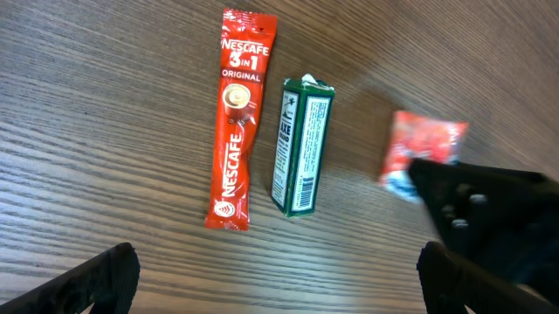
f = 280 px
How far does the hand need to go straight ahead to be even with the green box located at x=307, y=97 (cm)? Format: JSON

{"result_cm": 11.0}

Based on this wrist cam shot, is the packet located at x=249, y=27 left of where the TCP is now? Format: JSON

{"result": true}

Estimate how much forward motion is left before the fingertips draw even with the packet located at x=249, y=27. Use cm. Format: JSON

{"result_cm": 12.8}

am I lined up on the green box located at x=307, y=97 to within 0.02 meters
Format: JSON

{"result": false}

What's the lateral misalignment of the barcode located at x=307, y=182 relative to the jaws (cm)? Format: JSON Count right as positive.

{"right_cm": 2.0}

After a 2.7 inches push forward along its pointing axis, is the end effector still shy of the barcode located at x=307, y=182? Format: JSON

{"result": true}

